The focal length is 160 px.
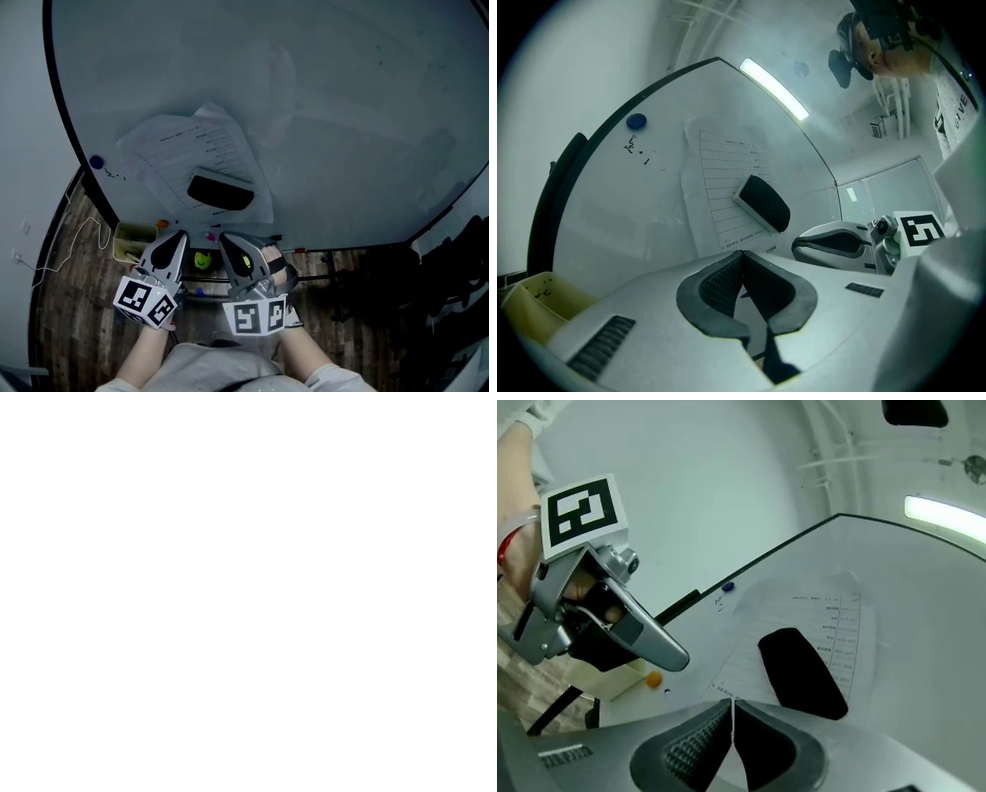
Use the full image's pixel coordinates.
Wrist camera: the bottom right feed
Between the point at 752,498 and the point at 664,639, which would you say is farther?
the point at 752,498

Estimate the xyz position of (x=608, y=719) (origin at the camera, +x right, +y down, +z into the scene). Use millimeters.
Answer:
(-228, 203, 169)

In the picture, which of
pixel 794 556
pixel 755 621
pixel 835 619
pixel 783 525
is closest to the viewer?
pixel 835 619

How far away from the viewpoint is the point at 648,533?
126.8cm

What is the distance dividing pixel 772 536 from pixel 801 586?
1.801 metres

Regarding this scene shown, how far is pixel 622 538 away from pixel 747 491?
1795mm

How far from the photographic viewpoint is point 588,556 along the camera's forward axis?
8.3 centimetres

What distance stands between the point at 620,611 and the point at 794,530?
2253 mm

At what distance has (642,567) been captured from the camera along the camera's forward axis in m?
1.329

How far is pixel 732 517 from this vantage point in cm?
159.3

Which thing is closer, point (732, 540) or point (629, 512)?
point (629, 512)

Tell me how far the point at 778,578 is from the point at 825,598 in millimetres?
107

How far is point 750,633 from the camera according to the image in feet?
0.742

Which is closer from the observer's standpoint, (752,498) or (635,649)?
(635,649)

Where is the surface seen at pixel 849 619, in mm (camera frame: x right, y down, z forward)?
(143, 27, 189)

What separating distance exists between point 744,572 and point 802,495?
2.125 meters

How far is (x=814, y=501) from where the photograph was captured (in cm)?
200.4

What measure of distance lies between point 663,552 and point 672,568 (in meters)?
0.175

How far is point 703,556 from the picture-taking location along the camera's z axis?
158.3 cm

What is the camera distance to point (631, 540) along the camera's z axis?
3.974 ft

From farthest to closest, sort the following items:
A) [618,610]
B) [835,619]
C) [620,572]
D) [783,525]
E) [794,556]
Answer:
[783,525] → [794,556] → [835,619] → [620,572] → [618,610]

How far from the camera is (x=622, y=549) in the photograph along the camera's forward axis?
143 mm

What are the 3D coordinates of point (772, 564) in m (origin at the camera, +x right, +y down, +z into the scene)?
(0.070, -0.073, 0.367)
